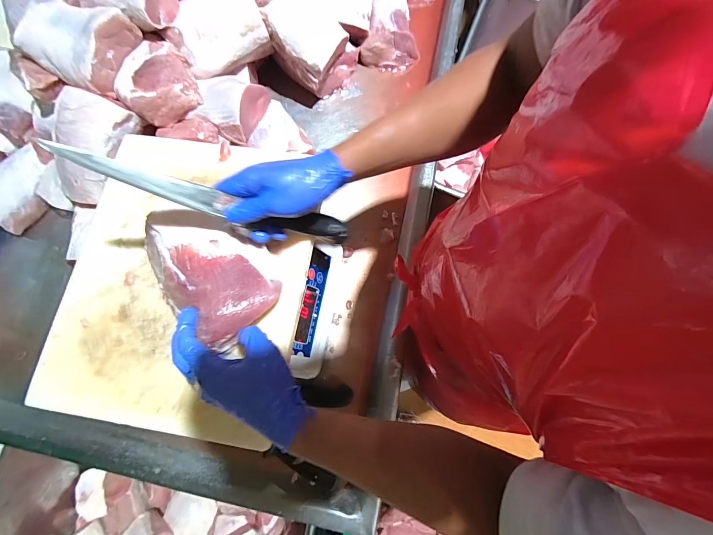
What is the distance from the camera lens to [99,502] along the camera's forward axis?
899 mm

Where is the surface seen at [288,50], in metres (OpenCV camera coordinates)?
(-0.126, -0.400, 0.620)

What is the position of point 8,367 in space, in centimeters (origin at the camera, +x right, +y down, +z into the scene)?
(-61.2, 17.6, 59.1)

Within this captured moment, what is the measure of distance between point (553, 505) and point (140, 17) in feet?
2.661

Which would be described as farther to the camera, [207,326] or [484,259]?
[207,326]

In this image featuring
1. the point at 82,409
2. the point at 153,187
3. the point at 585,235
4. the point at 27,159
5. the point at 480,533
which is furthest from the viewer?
the point at 27,159

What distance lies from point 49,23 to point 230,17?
0.284 meters

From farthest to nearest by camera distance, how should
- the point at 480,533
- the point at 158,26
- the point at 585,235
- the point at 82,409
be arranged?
1. the point at 158,26
2. the point at 82,409
3. the point at 480,533
4. the point at 585,235

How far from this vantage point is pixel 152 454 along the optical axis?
1.733 feet

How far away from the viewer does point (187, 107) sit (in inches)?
22.89

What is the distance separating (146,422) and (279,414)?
196 millimetres

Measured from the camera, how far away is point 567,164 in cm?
17.9

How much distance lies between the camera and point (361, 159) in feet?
1.160

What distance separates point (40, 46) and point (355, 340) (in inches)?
27.75

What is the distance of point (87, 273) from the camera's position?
44.8cm

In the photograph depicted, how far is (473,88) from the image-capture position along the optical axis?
346mm

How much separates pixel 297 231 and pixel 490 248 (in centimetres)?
25.2

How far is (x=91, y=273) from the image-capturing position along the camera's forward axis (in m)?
0.445

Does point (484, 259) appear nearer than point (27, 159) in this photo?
Yes

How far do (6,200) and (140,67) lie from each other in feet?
1.187

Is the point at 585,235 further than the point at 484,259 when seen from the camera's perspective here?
No

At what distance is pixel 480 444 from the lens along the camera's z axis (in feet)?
1.134

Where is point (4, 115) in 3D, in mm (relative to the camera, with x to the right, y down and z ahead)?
(-651, -281, 621)
